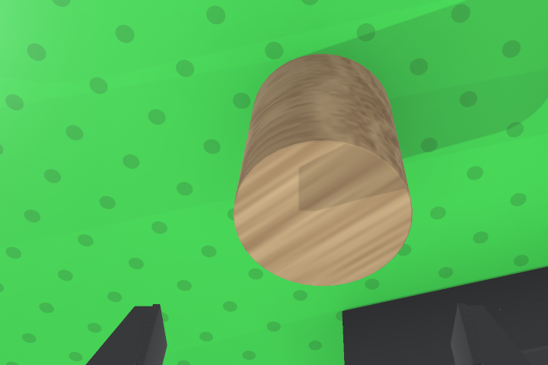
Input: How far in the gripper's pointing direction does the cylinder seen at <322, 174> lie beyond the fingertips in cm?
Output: The cylinder seen at <322, 174>: 3.5 centimeters.
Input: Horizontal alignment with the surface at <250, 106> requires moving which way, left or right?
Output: Easy: left.
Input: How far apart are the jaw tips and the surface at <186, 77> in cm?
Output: 10.2 centimeters in a straight line.
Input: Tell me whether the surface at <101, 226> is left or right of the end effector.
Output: Left for the surface at <101, 226>.
